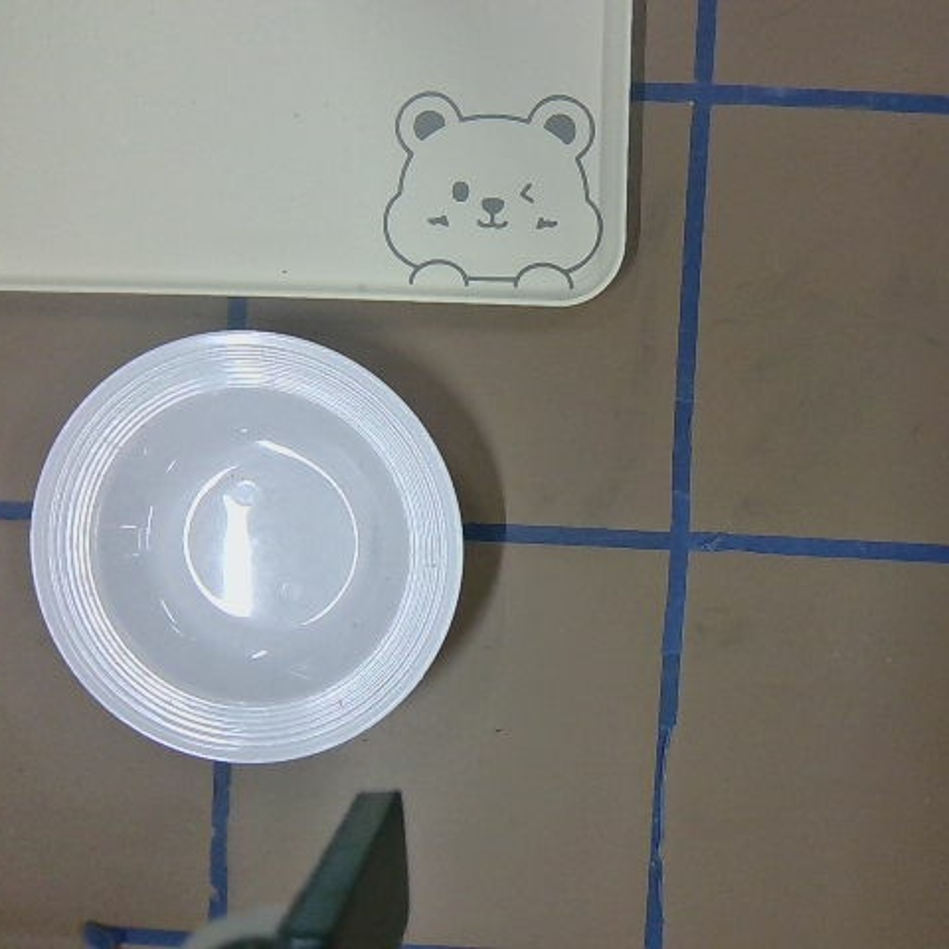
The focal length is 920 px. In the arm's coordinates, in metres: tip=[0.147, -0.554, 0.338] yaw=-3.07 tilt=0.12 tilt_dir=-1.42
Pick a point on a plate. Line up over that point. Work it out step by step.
Plate: pixel (246, 542)
Going straight down, the gripper lands at: (642, 588)
Error right in the image ≈ -0.213 m
Error up in the image ≈ 0.029 m
Image right, in the arm's axes = (cos(yaw), sin(yaw)) = (cos(-3.07), sin(-3.07)) = (-0.997, -0.072)
Image up, in the arm's axes = (-sin(yaw), cos(yaw)) = (0.072, -0.997)
Move = error right · image right + error up · image up = -0.213 · (-0.997, -0.072) + 0.029 · (0.072, -0.997) = (0.214, -0.014) m
Target = tip + move = (0.147, -0.554) + (0.214, -0.014) = (0.361, -0.568) m
Distance to move = √(0.214² + (-0.014)²) = 0.214 m
Lined up already (within 0.02 m)? 0.214 ≥ 0.02, so no
